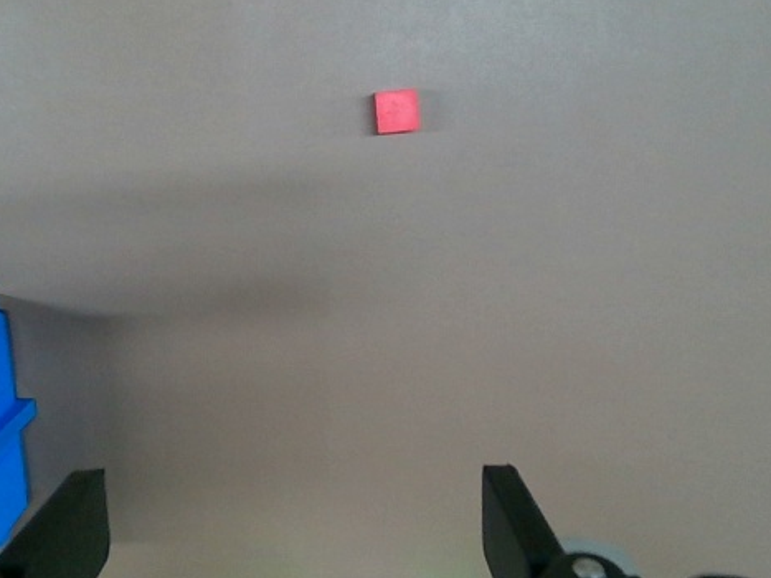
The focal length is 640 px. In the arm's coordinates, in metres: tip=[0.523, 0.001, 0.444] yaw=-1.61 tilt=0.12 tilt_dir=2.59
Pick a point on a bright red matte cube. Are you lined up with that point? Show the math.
Bright red matte cube: at (397, 108)
Where the gripper would land: (349, 204)
Error right in the picture ~ 0.043 m
Error up in the picture ~ 0.088 m
Picture right, in the arm's axes = (cos(yaw), sin(yaw)) = (cos(-1.61), sin(-1.61)) = (-0.039, -0.999)
Picture up, in the arm's axes = (-sin(yaw), cos(yaw)) = (0.999, -0.039)
Move = error right * picture right + error up * picture up = 0.043 * (-0.039, -0.999) + 0.088 * (0.999, -0.039) = (0.086, -0.046) m
Goal = tip + move = (0.523, 0.001) + (0.086, -0.046) = (0.609, -0.045) m
Distance to move = sqrt(0.086**2 + (-0.046)**2) = 0.098 m
Lined up (within 0.02 m)? 0.098 >= 0.02, so no
